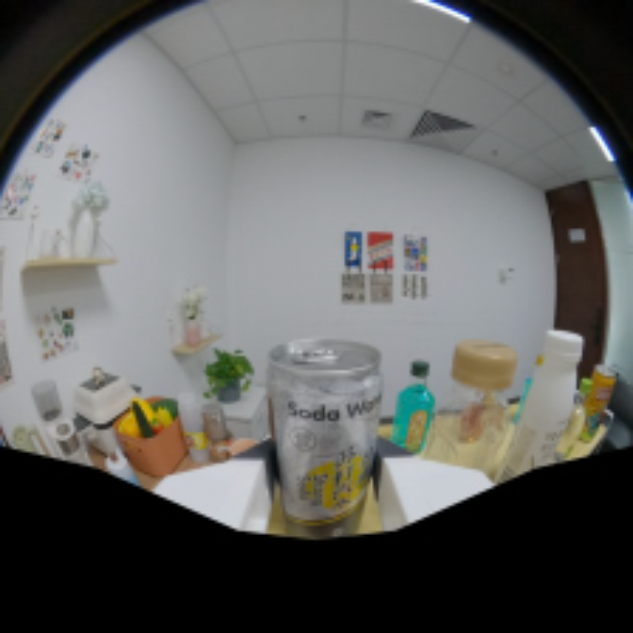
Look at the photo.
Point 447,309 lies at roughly 1.870 meters from the camera.
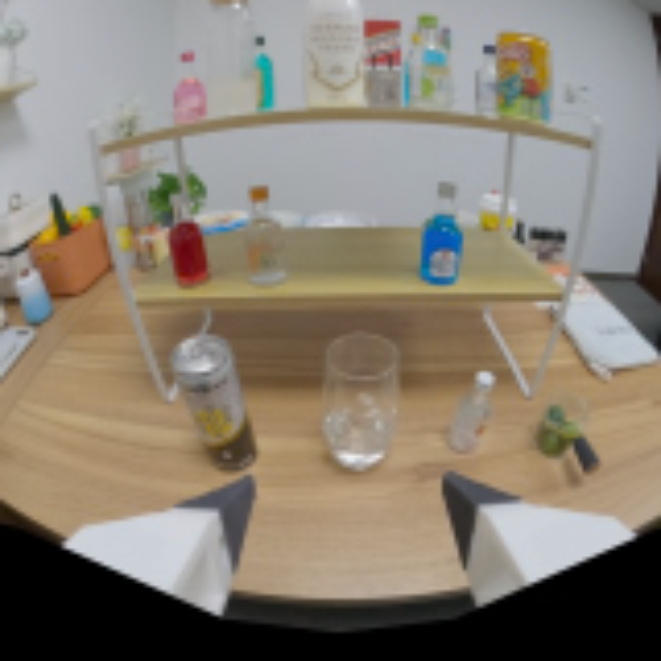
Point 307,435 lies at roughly 0.400 meters from the camera.
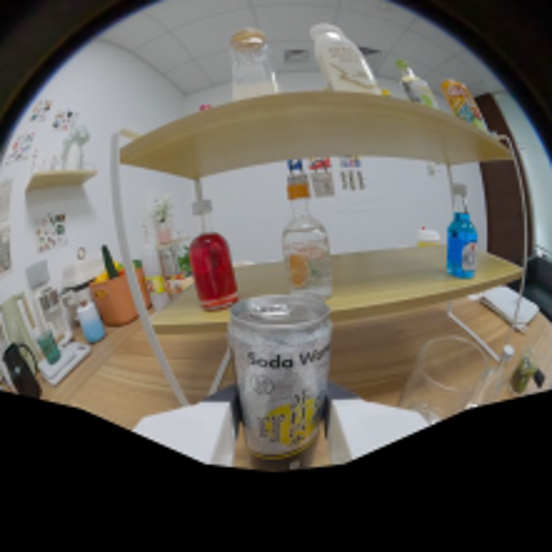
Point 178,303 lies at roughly 0.225 meters from the camera.
